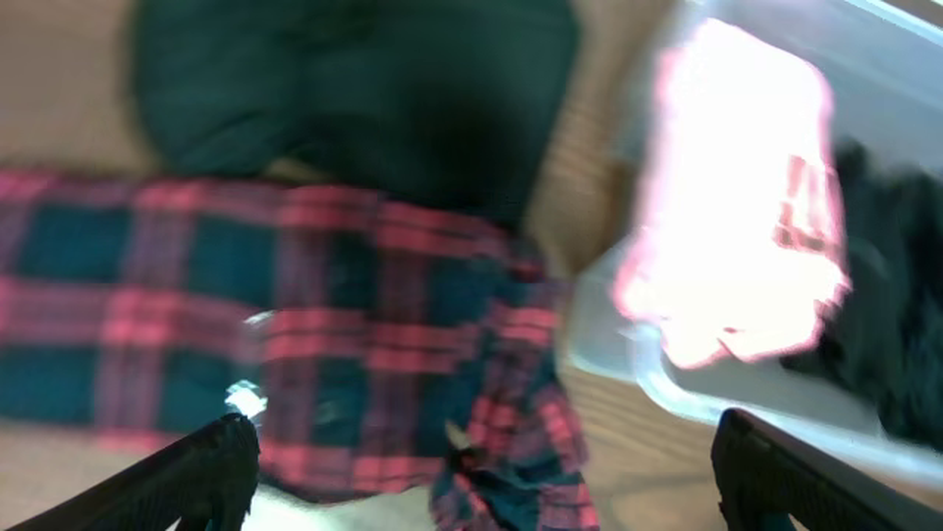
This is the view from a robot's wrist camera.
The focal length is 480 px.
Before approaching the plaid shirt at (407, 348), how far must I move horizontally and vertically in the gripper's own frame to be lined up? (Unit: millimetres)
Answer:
left by 39, down by 95
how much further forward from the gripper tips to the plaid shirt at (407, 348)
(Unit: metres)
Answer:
0.160
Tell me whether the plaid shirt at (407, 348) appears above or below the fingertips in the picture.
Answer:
above
